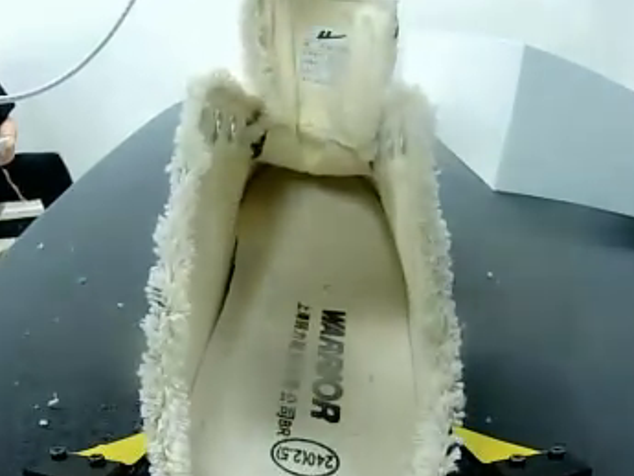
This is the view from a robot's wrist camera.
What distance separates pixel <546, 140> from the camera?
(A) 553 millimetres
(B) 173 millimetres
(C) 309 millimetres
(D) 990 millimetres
C

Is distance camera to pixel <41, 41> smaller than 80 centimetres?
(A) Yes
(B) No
B

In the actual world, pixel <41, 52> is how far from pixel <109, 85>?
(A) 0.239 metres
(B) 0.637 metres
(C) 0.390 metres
C

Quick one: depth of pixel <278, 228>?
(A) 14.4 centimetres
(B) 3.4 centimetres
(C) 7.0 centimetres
A

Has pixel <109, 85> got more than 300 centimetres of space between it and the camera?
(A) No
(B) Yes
A

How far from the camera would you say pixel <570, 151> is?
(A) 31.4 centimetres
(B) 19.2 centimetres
A

